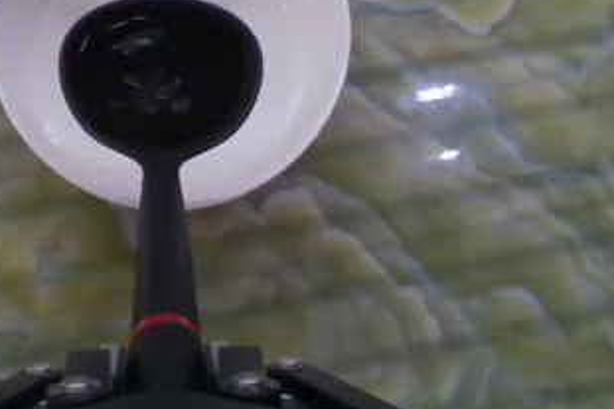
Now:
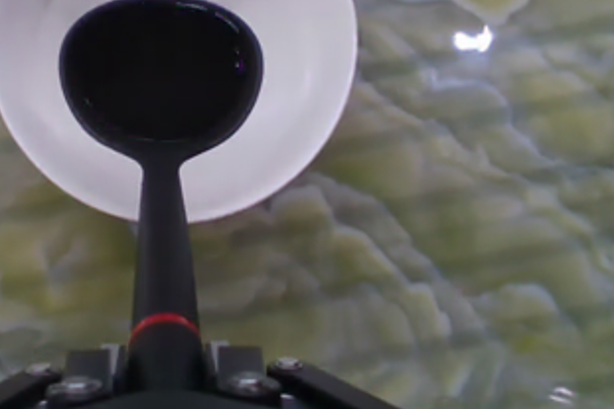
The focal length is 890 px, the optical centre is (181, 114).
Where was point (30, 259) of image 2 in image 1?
[19, 259]
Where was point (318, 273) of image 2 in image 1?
[309, 276]
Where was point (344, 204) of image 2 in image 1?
[334, 206]
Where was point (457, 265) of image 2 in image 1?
[445, 268]
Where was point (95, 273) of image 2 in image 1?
[85, 273]
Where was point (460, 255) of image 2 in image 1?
[449, 259]
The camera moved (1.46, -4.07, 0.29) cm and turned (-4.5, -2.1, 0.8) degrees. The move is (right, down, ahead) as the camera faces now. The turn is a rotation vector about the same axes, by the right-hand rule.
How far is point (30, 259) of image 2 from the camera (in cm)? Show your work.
In image 1: (19, 259)
Lens distortion: small
With the camera's turn undone = (19, 259) rotated by (4.5, 2.1, -0.8) degrees = (55, 189)
Disparity in y = 189 - 259 = -70 px
Pixels from centre = 189 - 114 = 75 px
Depth = (focal length * move down - pixels from centre * move ahead) / disparity = (890 * (-4.07) - 75 * 0.29) / (-70) = (-3622.3 - 21.75) / (-70) = -3644.05 / (-70) = 52.1 cm
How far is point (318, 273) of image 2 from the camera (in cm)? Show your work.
In image 1: (309, 276)
Lens distortion: small
With the camera's turn undone = (309, 276) rotated by (4.5, 2.1, -0.8) degrees = (343, 203)
Disparity in y = 203 - 273 = -70 px
Pixels from centre = 203 - 114 = 89 px
Depth = (focal length * move down - pixels from centre * move ahead) / disparity = (890 * (-4.07) - 89 * 0.29) / (-70) = (-3622.3 - 25.81) / (-70) = -3648.11 / (-70) = 52.1 cm
